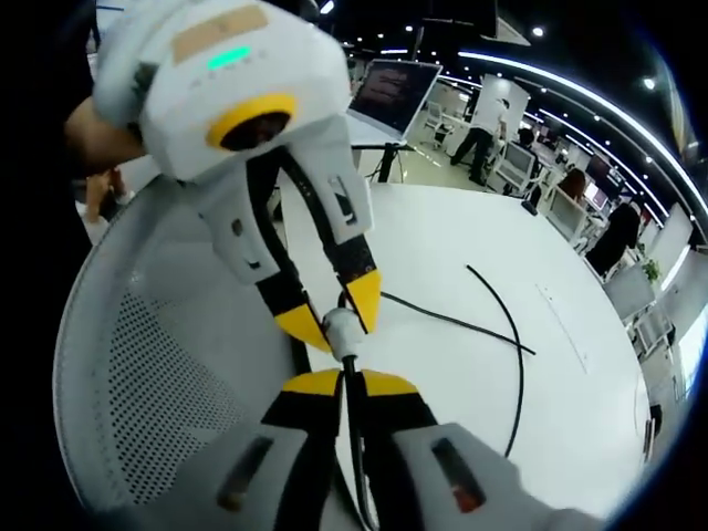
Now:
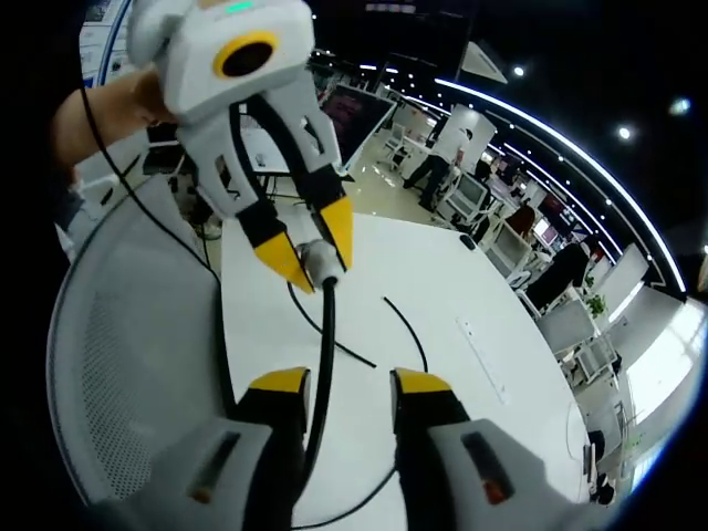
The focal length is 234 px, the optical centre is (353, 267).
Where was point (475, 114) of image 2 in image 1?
[505, 82]
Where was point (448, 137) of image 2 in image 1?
[485, 109]
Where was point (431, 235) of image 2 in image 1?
[497, 203]
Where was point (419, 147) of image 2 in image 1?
[459, 122]
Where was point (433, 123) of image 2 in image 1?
[465, 98]
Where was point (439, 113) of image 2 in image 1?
[470, 87]
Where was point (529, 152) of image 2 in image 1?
[565, 115]
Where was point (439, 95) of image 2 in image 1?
[466, 69]
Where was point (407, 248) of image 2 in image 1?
[477, 216]
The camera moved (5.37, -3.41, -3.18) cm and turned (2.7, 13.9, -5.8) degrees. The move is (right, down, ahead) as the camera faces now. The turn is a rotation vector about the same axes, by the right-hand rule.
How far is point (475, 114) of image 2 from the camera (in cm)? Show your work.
Same point in image 1: (505, 82)
Lens distortion: too large to triangulate
Estimated depth ≈ 400.7 cm
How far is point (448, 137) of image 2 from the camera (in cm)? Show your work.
Same point in image 1: (485, 109)
Lens distortion: too large to triangulate
Estimated depth ≈ 302.9 cm
